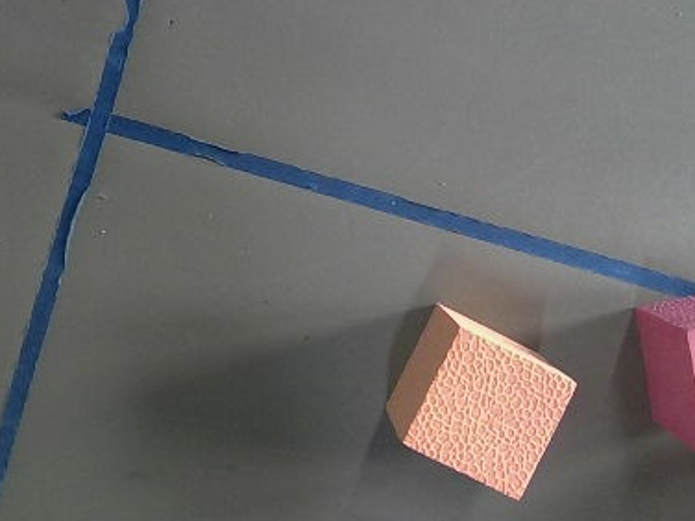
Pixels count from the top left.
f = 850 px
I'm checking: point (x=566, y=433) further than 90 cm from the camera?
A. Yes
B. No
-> B
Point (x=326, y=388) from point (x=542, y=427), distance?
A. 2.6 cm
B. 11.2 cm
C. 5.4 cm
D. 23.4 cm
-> B
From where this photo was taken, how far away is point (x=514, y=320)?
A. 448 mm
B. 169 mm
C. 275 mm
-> A
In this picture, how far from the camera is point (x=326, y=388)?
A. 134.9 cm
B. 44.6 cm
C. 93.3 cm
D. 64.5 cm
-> B
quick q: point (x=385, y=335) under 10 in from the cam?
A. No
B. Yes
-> A
